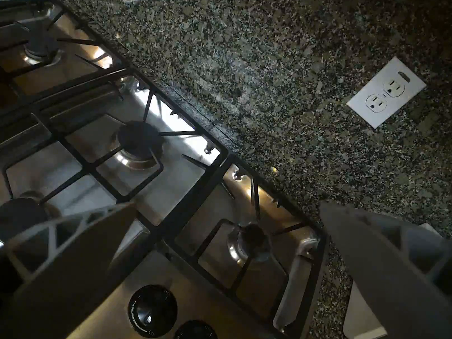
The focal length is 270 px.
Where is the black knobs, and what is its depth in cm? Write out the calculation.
Location: (152, 310)
Opposite edges: (141, 287), (164, 334)
Size in the image = √((164 − 141)² + (334 − 287)²) = 52 px
Actual size ≈ 6.9 cm
Depth = focal length × actual size / size in the image = 270 × 6.9 / 52 = 35.8 cm
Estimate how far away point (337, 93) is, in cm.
47.8
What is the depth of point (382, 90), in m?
0.44
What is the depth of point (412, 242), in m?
0.07
